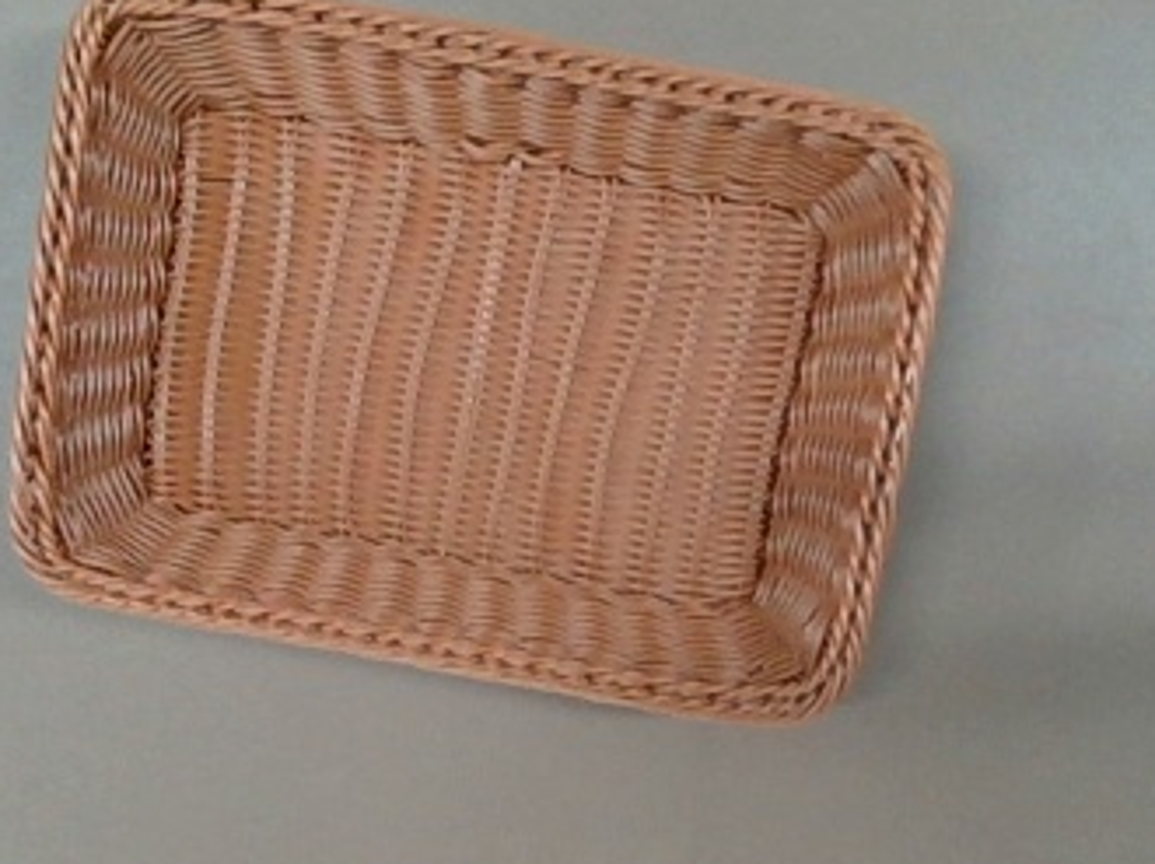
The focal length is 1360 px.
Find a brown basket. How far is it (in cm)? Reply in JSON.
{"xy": [484, 351], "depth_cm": 58.2}
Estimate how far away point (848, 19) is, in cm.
57.1
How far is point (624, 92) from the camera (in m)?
0.517
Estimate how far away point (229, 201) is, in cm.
57.3
